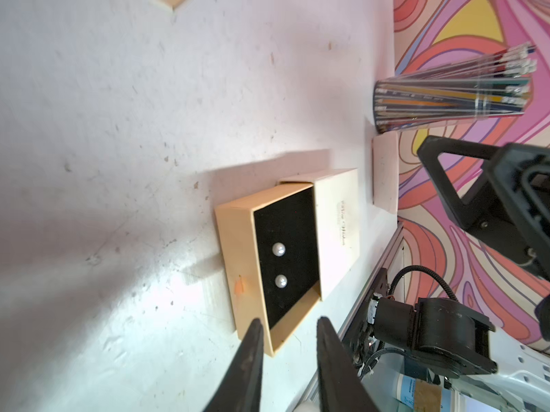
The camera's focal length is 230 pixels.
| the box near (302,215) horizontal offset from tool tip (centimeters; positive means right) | +1.1 |
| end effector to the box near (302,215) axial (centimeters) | 7.9 |
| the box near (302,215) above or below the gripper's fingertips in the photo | above |
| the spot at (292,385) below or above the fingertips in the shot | below |
